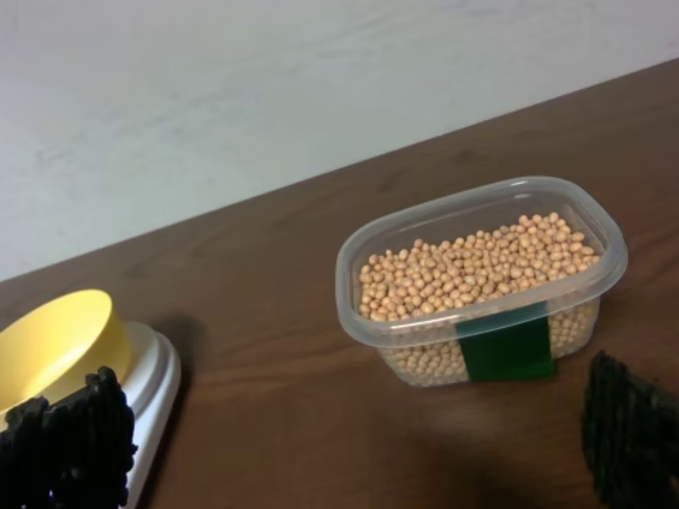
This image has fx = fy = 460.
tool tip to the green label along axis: 5.3 in
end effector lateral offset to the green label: 3.4 in to the right
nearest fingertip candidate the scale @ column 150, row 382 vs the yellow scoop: The scale
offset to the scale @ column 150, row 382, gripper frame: 5.7 in to the left, 6.0 in down, 7.5 in forward
